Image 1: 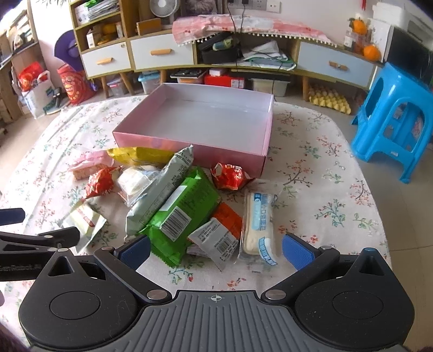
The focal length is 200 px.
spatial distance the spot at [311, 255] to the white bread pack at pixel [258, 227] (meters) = 0.166
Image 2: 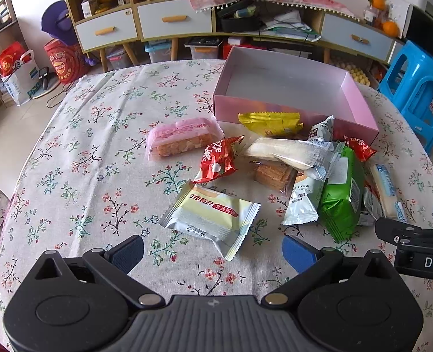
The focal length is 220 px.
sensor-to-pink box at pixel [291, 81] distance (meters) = 0.373
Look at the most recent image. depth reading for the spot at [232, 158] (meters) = 0.225
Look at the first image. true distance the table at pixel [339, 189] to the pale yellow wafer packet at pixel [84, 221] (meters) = 0.414
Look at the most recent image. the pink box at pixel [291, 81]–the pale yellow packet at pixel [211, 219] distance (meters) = 0.324
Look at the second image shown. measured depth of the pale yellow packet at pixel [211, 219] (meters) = 0.193
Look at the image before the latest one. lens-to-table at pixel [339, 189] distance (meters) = 0.303
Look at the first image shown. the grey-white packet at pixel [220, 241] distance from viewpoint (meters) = 0.236
